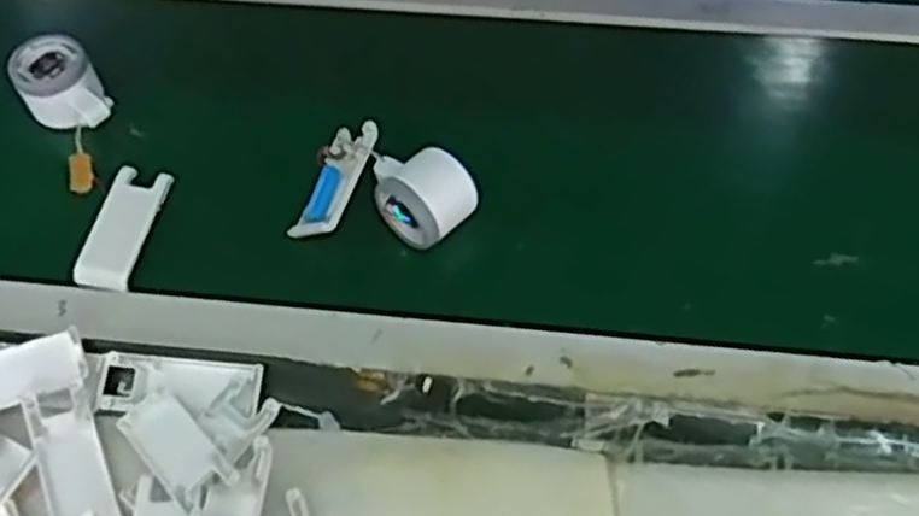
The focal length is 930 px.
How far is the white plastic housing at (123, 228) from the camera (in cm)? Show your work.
Edges: (134, 167), (83, 286)
Real size ≈ 9.7 cm
Size in the image = √((134 - 83)² + (286 - 167)²) = 129 px
Depth = focal length × real size / size in the image = 930 × 9.7 / 129 = 69.9 cm
